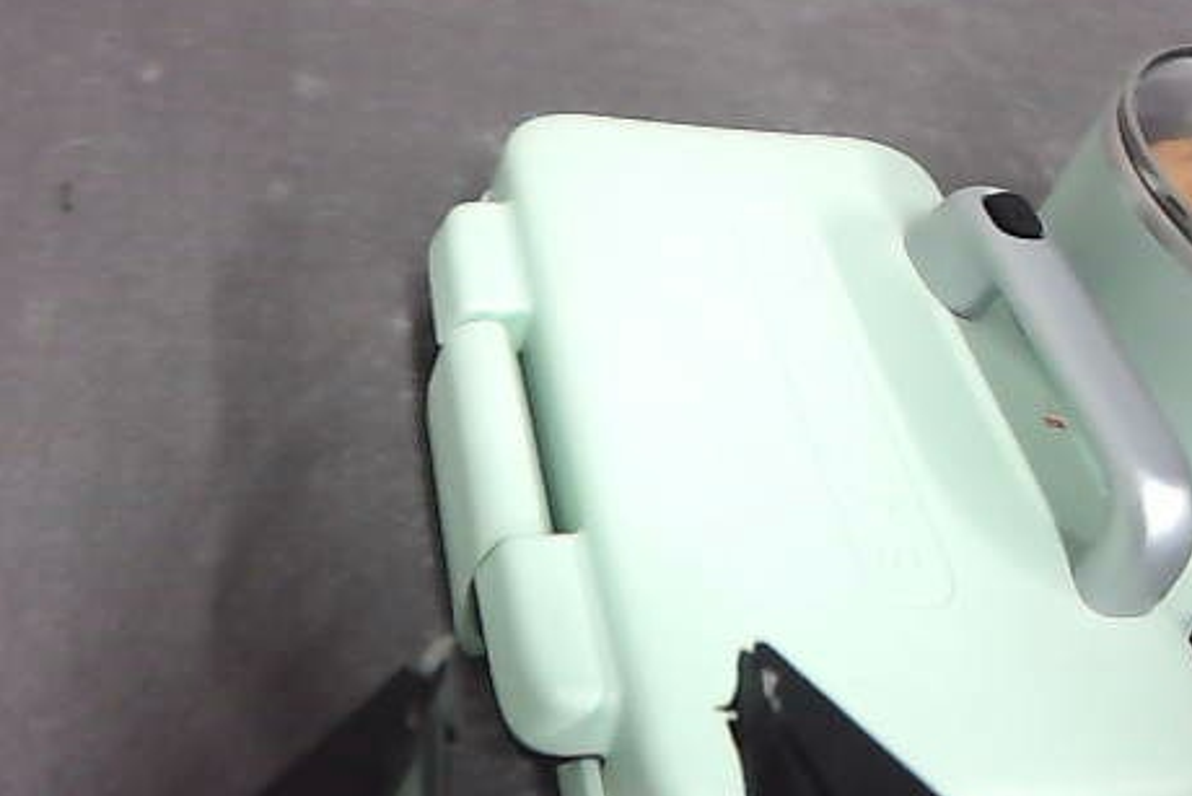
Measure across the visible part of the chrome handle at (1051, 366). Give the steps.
Real span ≈ 13.5 cm
Edges: (963, 191), (1165, 589)
Apparent span = sqrt((1165 - 963)^2 + (589 - 191)^2) = 446 px
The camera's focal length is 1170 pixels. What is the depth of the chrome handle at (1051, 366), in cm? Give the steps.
Distance from the camera = focal length * real span / apparent span = 1170 * 13.5 / 446 = 35.4 cm
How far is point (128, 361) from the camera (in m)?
0.396
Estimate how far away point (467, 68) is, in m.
0.549
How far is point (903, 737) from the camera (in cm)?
27.9
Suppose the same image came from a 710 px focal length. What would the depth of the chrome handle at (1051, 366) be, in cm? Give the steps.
Distance from the camera = focal length * real span / apparent span = 710 * 13.5 / 446 = 21.5 cm
